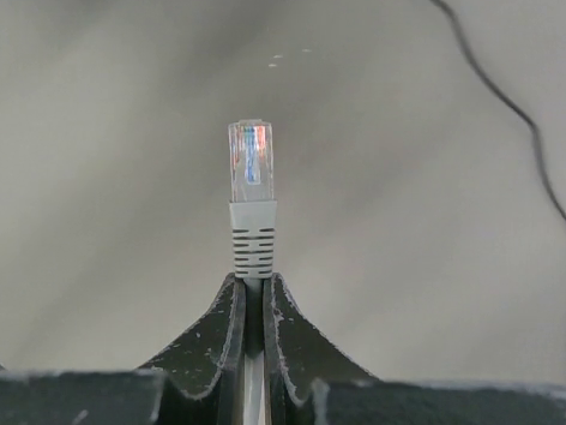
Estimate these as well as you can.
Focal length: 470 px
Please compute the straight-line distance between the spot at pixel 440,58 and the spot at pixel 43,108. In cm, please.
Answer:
~21.8cm
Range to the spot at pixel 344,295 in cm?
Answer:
~27.5cm
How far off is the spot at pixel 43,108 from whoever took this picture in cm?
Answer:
~25.3cm
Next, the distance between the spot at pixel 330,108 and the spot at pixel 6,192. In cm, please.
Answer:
~18.8cm
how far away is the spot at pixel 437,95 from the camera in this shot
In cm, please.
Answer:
~25.9cm
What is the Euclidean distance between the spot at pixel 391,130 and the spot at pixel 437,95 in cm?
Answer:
~3.1cm
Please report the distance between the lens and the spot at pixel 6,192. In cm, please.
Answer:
~25.9cm
